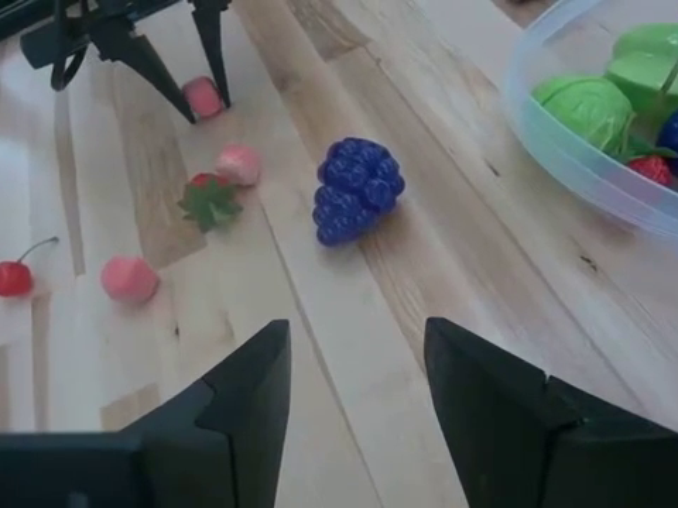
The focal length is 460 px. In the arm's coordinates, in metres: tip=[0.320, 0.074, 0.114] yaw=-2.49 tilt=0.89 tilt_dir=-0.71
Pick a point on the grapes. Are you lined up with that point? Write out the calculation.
Grapes: pixel (355, 189)
Where the gripper would land, going straight down: (404, 425)
Offset right in the picture: about -0.013 m
Offset up in the picture: about 0.115 m
Picture right, in the arm's axes = (cos(yaw), sin(yaw)) = (cos(-2.49), sin(-2.49)) = (-0.795, -0.606)
Picture up, in the arm's axes = (-sin(yaw), cos(yaw)) = (0.606, -0.795)
Move = offset right * picture right + offset up * picture up = -0.013 * (-0.795, -0.606) + 0.115 * (0.606, -0.795) = (0.080, -0.084) m
Goal = tip + move = (0.320, 0.074) + (0.080, -0.084) = (0.400, -0.010) m
Distance to move = sqrt(0.080^2 + (-0.084)^2) = 0.116 m
Lined up (within 0.02 m)? 0.116 >= 0.02, so no
